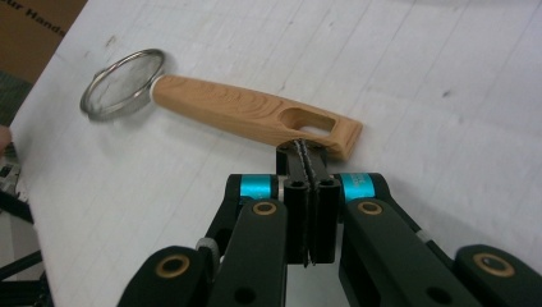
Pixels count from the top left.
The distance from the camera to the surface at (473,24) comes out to 9.7 cm.
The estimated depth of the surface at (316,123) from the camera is 11.2 cm.
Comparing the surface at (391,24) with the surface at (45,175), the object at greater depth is the surface at (45,175).
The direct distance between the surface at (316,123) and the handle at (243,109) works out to 3.2 cm.
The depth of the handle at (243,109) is 12.1 cm.
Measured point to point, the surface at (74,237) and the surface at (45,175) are 10.7 cm apart.
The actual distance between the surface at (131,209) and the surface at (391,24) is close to 16.9 cm.
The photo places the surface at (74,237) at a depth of 19.1 cm.
